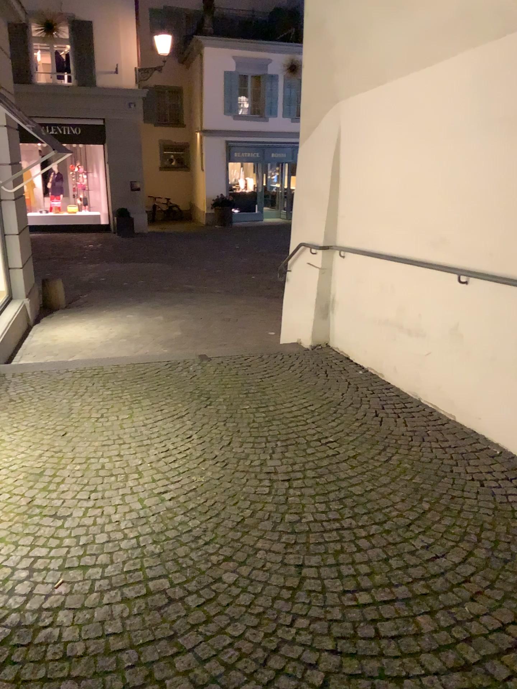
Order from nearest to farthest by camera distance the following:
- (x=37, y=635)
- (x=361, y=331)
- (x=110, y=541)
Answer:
(x=37, y=635) < (x=110, y=541) < (x=361, y=331)

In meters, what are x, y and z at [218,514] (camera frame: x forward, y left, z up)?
(2.35, 0.16, -0.73)

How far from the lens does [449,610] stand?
70.3 inches

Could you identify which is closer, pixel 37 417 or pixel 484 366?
pixel 484 366

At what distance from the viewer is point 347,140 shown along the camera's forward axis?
14.3 feet

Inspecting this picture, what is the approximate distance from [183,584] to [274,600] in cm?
31

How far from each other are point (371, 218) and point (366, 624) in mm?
2912

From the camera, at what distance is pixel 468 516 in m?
2.29

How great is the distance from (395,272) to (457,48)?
134 cm

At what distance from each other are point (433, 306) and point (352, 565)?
184cm

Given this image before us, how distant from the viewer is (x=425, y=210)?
337 cm

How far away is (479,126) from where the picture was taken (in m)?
2.84

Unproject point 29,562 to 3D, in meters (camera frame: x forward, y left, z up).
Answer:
(2.00, 0.80, -0.79)

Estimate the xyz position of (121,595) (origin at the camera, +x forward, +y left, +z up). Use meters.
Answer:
(1.85, 0.44, -0.84)

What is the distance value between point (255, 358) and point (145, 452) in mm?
1794

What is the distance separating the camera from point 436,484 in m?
2.55

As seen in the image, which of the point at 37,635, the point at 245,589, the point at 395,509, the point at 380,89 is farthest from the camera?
the point at 380,89

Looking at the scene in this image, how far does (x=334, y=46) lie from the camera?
175 inches

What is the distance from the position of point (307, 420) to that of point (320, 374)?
858 mm

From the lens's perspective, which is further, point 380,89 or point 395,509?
point 380,89

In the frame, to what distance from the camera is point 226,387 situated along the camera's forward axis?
3896 millimetres

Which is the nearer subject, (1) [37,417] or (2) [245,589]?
(2) [245,589]

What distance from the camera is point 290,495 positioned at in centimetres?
250
